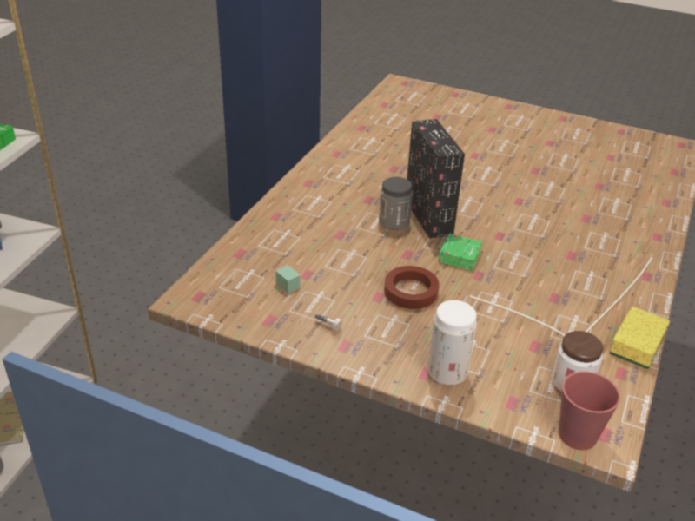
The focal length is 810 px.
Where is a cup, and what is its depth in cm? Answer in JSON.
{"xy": [588, 396], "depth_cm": 134.4}
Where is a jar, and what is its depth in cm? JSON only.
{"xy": [395, 203], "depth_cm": 176.4}
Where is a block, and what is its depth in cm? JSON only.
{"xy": [287, 279], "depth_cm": 160.9}
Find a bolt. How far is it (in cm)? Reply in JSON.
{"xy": [334, 323], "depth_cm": 152.7}
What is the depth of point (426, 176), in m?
1.752
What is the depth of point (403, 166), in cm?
203.9
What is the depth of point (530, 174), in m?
2.026
